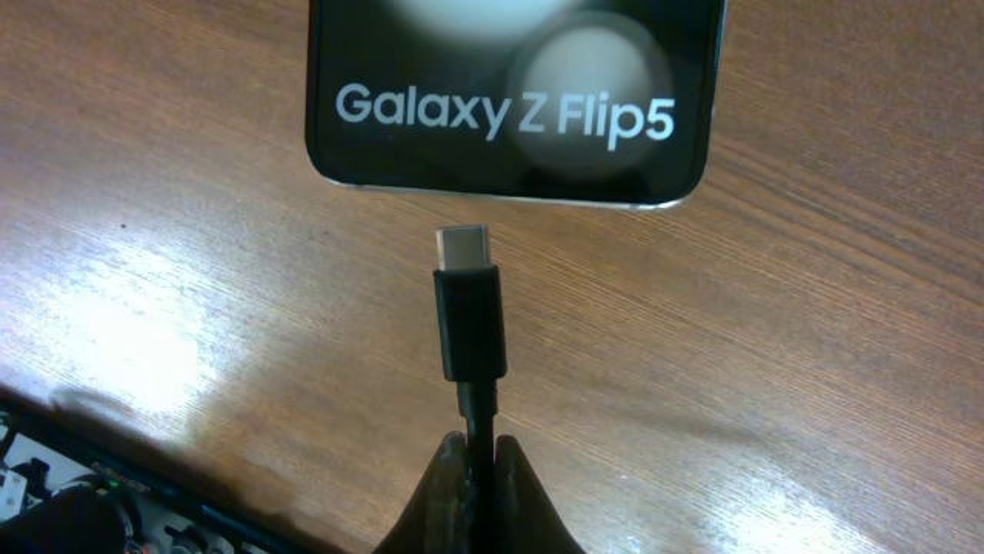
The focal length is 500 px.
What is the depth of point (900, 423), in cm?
28.7
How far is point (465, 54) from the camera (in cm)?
8.4
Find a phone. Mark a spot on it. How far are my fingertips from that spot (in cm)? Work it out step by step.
Where the fingertips would meet: pixel (486, 459), depth ≈ 9.5 cm
Phone: pixel (508, 99), depth ≈ 8.4 cm
Forward = object depth - fingertip depth = 8.4 - 9.5 = -1.1 cm
Right of the fingertips ≈ 0.4 cm
Down from the fingertips ≈ -6.5 cm
Straight-line distance = √(forward² + right² + down²) = √((-1.1)² + 0.4² + (-6.5)²) = 6.6 cm
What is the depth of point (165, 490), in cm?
35.5
